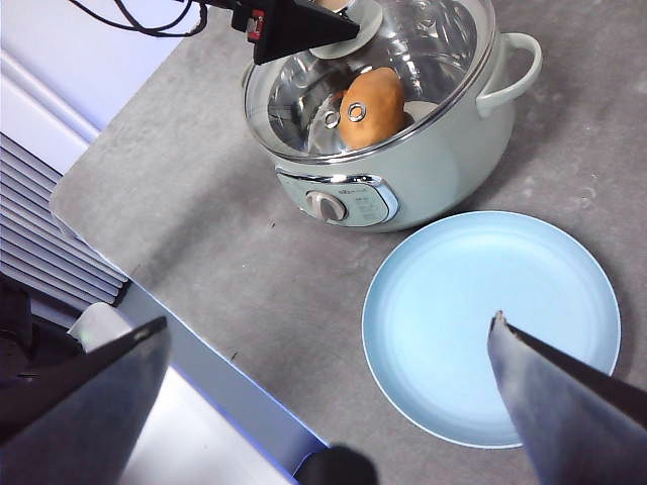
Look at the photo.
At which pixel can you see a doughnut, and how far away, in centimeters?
The camera can't see the doughnut from here.

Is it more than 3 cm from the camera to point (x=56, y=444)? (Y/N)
Y

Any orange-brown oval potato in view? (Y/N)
Y

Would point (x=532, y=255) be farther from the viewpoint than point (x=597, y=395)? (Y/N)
Y

